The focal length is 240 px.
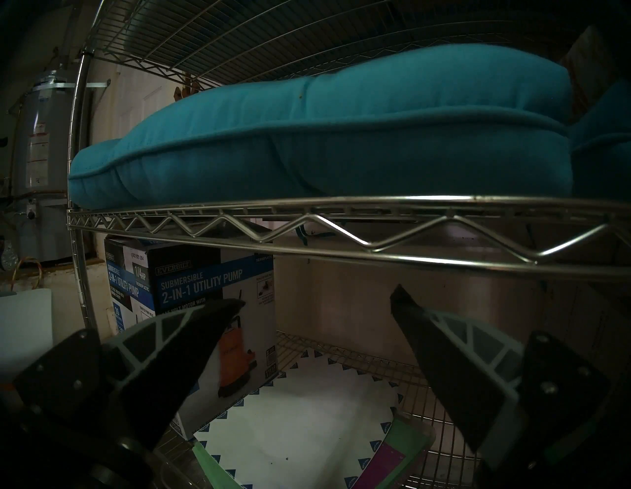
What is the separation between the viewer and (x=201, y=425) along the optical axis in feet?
1.156

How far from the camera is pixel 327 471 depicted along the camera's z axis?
263mm

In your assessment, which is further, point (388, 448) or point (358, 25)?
point (358, 25)

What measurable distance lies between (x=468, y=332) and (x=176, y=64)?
2.406 feet

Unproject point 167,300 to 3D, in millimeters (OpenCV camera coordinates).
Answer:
(-195, 83, 305)

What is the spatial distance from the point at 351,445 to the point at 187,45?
79.4cm

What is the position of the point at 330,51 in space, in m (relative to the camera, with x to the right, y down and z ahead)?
(0.042, -0.426, 0.500)

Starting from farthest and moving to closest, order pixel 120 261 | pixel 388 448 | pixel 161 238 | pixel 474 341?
pixel 120 261, pixel 388 448, pixel 161 238, pixel 474 341

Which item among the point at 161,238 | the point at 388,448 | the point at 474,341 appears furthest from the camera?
the point at 388,448

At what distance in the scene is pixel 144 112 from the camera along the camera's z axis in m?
1.180

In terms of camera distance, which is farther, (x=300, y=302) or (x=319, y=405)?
(x=300, y=302)

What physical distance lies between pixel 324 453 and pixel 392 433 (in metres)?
0.110

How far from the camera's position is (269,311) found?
1.591ft

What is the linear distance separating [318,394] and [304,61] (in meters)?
0.721

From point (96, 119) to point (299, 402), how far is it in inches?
91.39

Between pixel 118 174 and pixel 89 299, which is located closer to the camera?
pixel 118 174

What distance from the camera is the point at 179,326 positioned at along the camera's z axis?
7.8 centimetres

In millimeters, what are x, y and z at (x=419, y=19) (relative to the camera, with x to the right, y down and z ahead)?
(203, -419, 375)

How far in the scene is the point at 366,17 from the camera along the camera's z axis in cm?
38.5

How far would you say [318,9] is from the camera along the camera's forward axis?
14.45 inches

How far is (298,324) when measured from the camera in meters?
0.748

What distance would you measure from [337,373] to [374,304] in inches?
8.71

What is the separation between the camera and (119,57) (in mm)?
420
